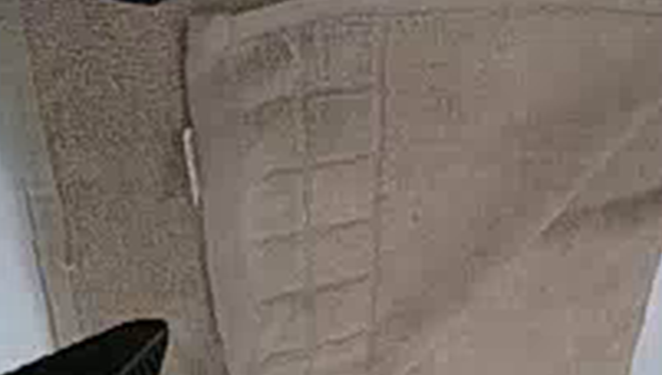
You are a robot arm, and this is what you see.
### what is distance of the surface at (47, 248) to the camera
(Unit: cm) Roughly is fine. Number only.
27

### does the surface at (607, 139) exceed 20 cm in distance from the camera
yes

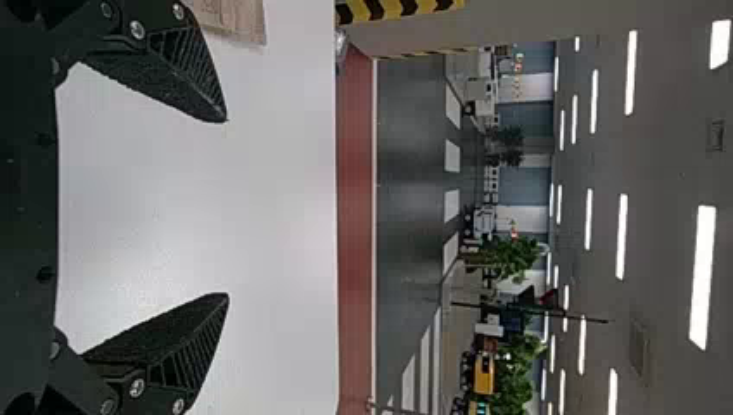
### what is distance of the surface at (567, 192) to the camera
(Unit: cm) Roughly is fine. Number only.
954

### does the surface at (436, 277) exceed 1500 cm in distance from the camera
no

